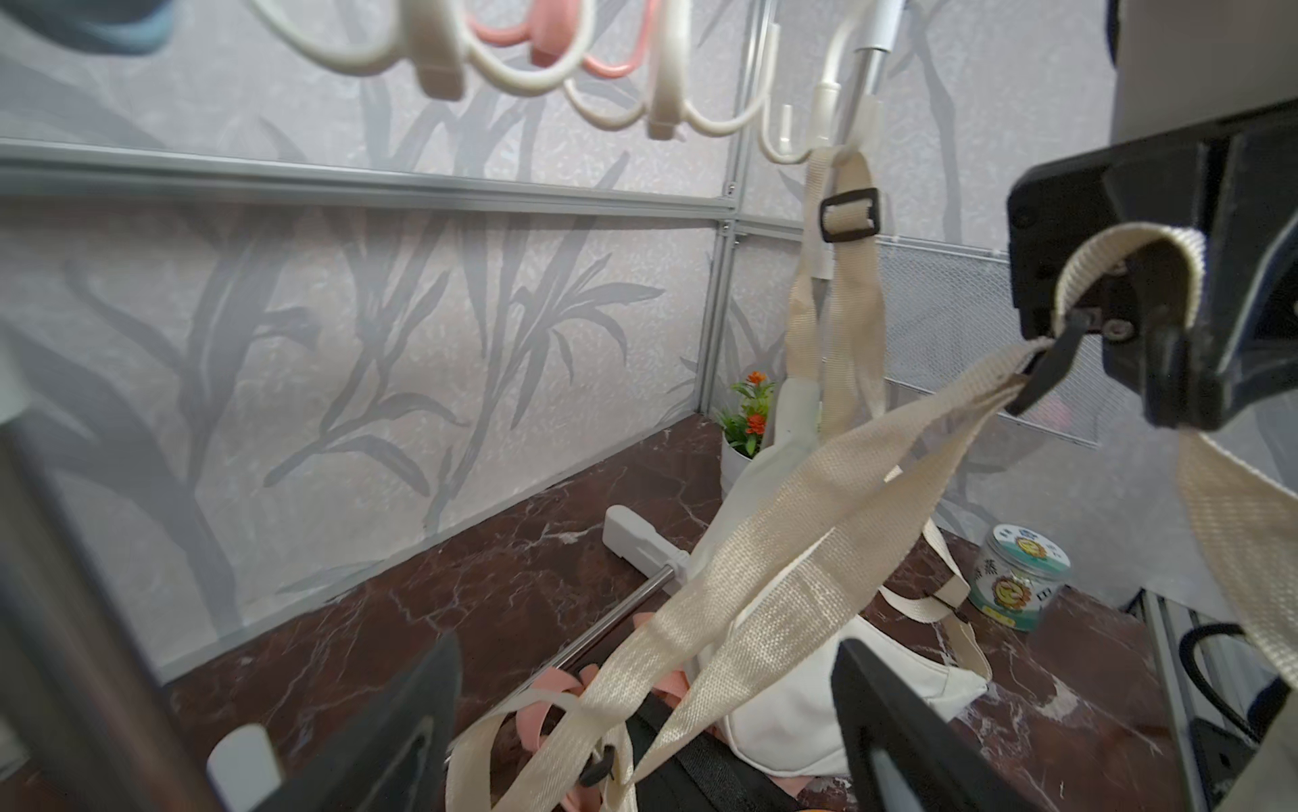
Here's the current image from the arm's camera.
How far does the black buckle at (854, 195) lie from the point of view of this shot?
Approximately 282 millimetres
How long is the jar at (1021, 570) from one end to the other?
Approximately 111 millimetres
distance from camera to the jar at (1021, 570)?
Approximately 522 millimetres
